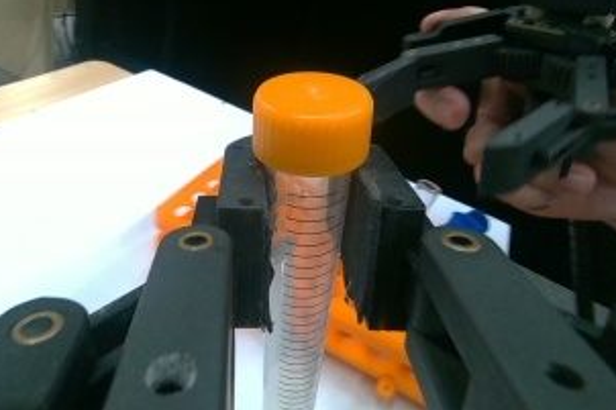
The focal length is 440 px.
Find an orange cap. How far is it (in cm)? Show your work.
Location: (313, 105)
Edge pixels: (253, 124), (370, 124)
Size in pixels = 370 - 253 = 117 px
Actual size ≈ 2.3 cm
Depth = focal length * actual size / size in pixels = 440 * 2.3 / 117 = 8.6 cm
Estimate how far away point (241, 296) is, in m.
0.083
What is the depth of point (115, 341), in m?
0.068
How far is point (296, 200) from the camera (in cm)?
9.0
